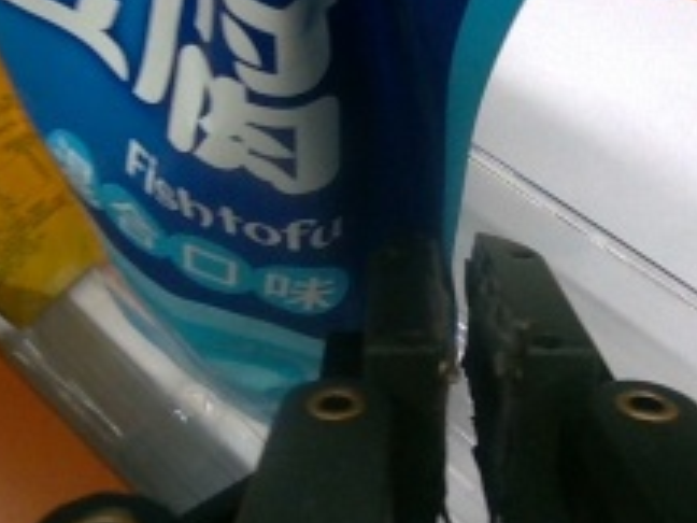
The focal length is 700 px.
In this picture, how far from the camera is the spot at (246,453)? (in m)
Along the camera's viewing axis, the spot at (246,453) is 0.203 meters out.
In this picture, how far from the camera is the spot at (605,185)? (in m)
Along the camera's viewing axis, the spot at (605,185) is 0.247 meters out.
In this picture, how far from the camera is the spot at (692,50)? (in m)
Along the camera's viewing axis, the spot at (692,50) is 0.279 meters out.
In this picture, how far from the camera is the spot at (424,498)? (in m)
Along the camera's viewing axis, the spot at (424,498) is 0.079 meters out.
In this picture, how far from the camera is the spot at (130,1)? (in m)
Along the camera's viewing axis, the spot at (130,1) is 0.085 meters out.
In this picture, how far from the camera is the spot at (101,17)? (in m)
Along the camera's viewing axis, the spot at (101,17) is 0.091 meters out.
